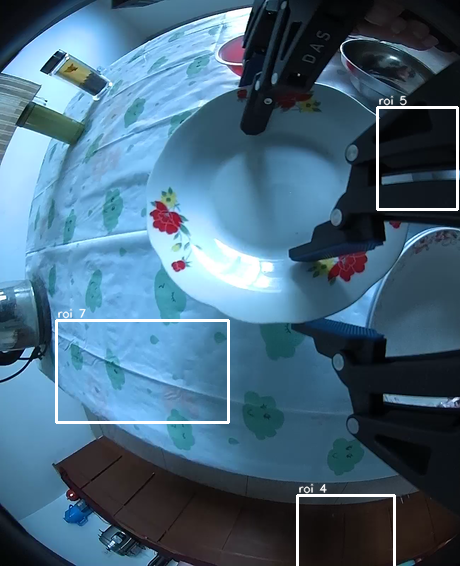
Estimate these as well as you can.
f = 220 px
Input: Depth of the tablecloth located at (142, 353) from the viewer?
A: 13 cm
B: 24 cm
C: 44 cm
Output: B: 24 cm
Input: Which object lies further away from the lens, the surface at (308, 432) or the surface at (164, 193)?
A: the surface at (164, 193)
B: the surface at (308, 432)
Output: B: the surface at (308, 432)
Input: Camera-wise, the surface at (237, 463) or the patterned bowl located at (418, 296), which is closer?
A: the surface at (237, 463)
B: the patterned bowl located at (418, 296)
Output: B: the patterned bowl located at (418, 296)
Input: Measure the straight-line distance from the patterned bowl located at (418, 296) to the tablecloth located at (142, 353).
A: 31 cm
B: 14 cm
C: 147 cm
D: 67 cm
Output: A: 31 cm
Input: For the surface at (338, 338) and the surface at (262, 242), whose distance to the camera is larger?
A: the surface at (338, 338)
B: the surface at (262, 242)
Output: B: the surface at (262, 242)
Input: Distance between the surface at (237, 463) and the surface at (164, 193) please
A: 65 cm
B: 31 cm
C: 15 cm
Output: B: 31 cm
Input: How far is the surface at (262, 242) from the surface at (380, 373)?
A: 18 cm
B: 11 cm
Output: B: 11 cm
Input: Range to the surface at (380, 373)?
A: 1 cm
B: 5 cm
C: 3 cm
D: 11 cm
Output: B: 5 cm
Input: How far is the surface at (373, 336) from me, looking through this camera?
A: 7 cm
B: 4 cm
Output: A: 7 cm
